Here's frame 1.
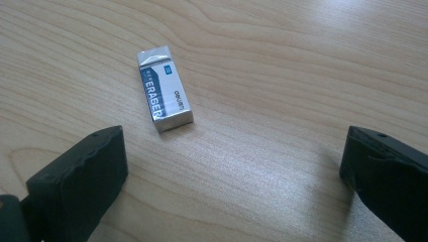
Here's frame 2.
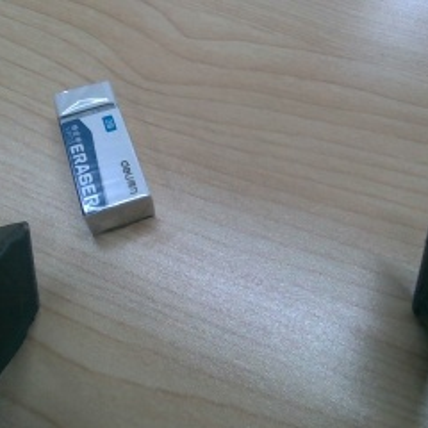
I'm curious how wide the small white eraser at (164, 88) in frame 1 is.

17 mm

